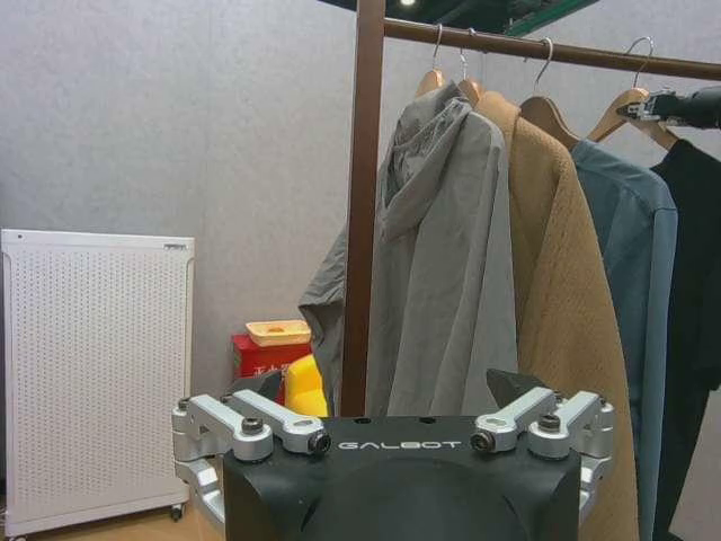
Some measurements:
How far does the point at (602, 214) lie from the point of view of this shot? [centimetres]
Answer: Around 53.8 centimetres
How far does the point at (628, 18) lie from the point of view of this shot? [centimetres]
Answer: Around 183.0 centimetres
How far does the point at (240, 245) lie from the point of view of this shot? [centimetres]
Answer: Around 207.1 centimetres
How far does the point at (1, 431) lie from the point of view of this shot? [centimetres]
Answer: Around 155.4 centimetres
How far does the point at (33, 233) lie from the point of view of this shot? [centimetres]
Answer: Around 139.2 centimetres
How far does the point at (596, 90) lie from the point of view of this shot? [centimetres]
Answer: Around 195.2 centimetres
